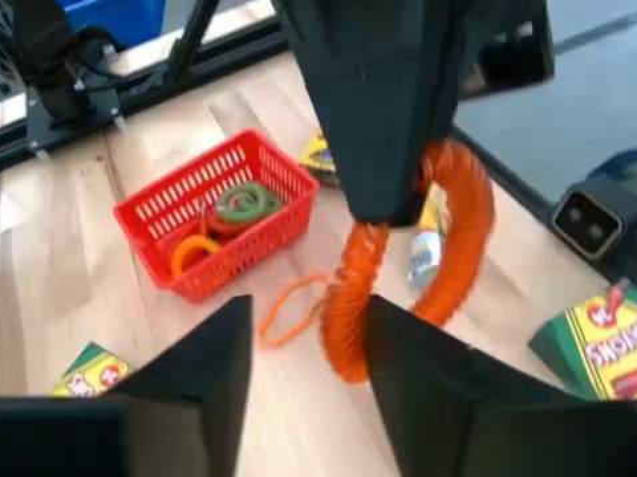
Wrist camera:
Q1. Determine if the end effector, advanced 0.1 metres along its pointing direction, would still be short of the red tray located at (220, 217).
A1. yes

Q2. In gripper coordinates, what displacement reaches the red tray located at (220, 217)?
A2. left by 0.055 metres, down by 0.056 metres, forward by 0.274 metres

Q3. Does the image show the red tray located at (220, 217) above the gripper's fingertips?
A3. yes

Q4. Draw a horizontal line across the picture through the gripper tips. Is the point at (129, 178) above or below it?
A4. above

